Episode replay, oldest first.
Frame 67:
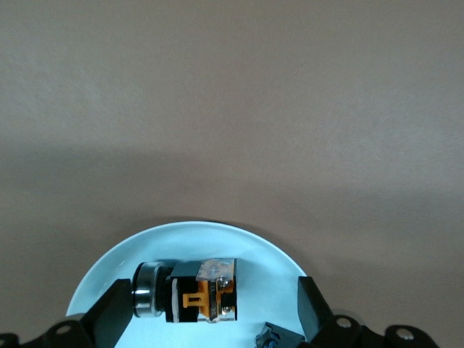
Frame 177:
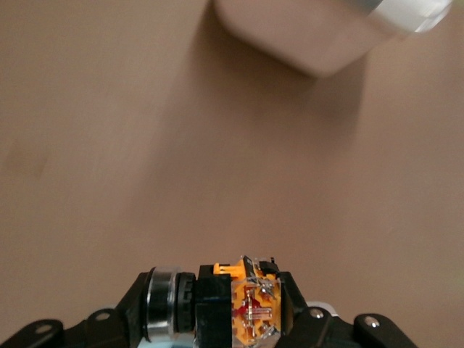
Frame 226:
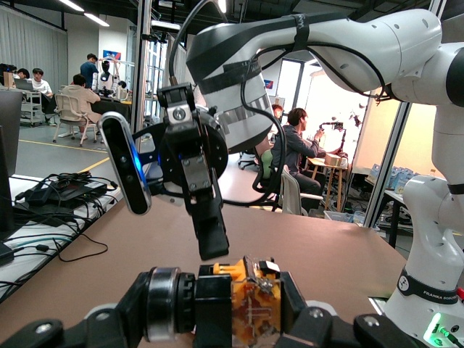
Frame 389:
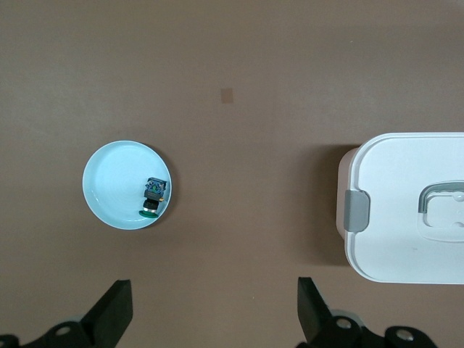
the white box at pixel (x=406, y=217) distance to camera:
42.7 centimeters
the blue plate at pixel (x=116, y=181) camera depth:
58.8 centimeters
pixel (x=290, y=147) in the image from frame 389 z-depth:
57.0 centimeters
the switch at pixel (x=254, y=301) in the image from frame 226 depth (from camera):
13.2 centimeters
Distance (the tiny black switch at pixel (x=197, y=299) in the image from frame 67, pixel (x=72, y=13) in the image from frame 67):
21.1 centimeters
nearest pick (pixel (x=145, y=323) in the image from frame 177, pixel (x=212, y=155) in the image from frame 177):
Pixel (x=145, y=323) in the image from frame 177
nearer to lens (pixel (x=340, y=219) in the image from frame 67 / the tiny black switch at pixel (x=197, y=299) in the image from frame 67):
The tiny black switch at pixel (x=197, y=299) in the image from frame 67
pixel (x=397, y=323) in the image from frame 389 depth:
60.6 centimeters
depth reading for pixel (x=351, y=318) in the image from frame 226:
74.7 centimeters
